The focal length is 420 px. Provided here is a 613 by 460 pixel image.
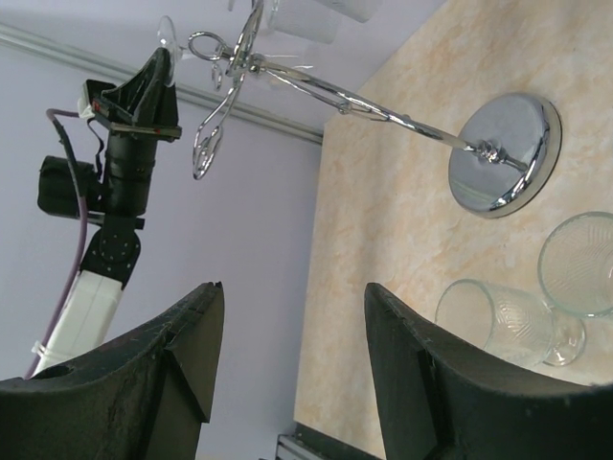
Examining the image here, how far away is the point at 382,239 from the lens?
0.697 meters

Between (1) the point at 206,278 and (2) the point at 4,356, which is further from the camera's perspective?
(1) the point at 206,278

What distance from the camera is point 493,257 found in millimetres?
472

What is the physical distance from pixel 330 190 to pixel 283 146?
21.5 cm

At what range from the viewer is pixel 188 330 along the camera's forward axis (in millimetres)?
100

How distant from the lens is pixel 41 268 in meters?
0.786

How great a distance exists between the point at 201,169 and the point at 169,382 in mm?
371

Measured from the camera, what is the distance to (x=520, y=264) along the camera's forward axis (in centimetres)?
43.8

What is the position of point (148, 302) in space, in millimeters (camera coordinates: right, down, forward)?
(-327, 150, 854)

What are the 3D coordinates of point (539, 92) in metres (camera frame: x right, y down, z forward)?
(0.261, -0.154, 0.464)

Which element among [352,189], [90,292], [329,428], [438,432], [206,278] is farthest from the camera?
[206,278]

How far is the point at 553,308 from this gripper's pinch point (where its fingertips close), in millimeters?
346

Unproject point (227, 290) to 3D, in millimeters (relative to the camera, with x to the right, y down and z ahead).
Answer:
(-177, 136, 926)

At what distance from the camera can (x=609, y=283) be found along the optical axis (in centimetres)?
25.2

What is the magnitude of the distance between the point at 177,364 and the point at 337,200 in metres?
0.810

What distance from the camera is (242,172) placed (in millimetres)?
1005

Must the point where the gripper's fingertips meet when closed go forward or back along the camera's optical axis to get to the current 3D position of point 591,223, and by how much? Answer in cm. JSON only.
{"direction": "forward", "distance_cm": 11.1}

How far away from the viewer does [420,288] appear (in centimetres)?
57.5

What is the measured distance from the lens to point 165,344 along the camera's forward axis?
0.289 ft

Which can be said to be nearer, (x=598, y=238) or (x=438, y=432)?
(x=438, y=432)

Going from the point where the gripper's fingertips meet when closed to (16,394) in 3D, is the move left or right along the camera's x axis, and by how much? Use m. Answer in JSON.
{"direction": "left", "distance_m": 0.024}

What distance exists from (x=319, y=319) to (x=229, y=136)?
492 mm

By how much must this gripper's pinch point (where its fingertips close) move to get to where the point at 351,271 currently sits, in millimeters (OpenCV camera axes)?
(89, 56, 621)

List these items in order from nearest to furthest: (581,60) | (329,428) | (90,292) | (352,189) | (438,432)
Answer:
(438,432)
(581,60)
(90,292)
(329,428)
(352,189)

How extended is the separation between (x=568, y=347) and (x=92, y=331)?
1.637 ft

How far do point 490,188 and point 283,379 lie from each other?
0.651m

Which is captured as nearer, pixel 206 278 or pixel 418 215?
pixel 418 215
